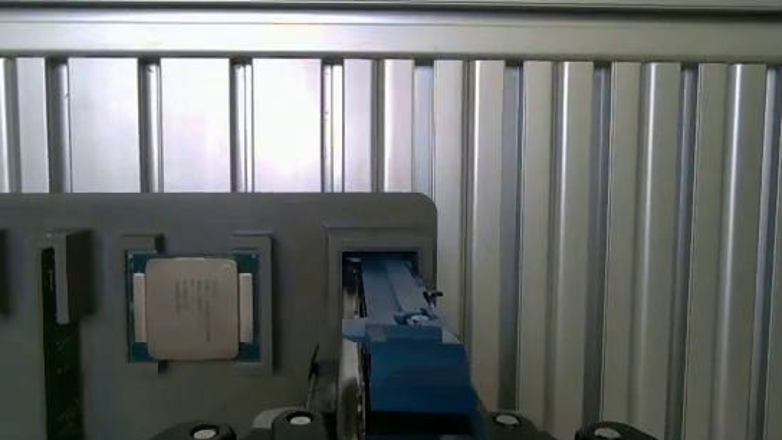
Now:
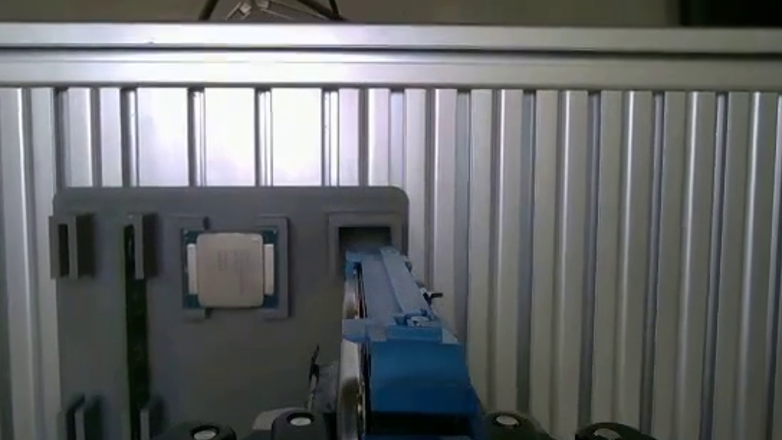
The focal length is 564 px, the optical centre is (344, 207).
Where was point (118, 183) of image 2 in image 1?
[44, 189]
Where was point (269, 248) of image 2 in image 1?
[246, 278]
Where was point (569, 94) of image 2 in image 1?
[655, 68]
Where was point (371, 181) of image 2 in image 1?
[388, 187]
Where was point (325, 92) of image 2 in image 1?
[326, 65]
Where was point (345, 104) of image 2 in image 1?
[353, 81]
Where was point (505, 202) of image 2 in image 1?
[567, 214]
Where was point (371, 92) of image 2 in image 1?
[388, 65]
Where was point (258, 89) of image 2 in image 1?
[234, 61]
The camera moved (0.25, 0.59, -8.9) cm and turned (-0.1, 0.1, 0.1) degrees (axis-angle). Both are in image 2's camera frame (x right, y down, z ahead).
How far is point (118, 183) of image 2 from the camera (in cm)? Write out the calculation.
Match in image 1: (44, 189)
Lens distortion: small
Without the rotation = (44, 189) rotated by (0.1, -0.1, -0.1) degrees = (43, 189)
Shift in x = 43 - 118 = -75 px
Pixels from centre = 43 - 344 = -301 px
Depth = (focal length · move right - pixels from centre · move ahead) / shift = (564 · 0.25 - (-301) · (-8.9)) / (-75) = (141 - 2678.9) / (-75) = -2537.9 / (-75) = 33.8 cm
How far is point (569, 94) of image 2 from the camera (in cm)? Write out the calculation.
Match in image 1: (655, 68)
Lens distortion: small
Without the rotation = (655, 68) rotated by (0.1, -0.1, -0.1) degrees = (654, 67)
Shift in x = 654 - 569 = 85 px
Pixels from centre = 654 - 344 = 310 px
Depth = (focal length · move right - pixels from centre · move ahead) / shift = (564 · 0.25 - 310 · (-8.9)) / 85 = (141 - (-2759)) / 85 = 2900 / 85 = 34.1 cm
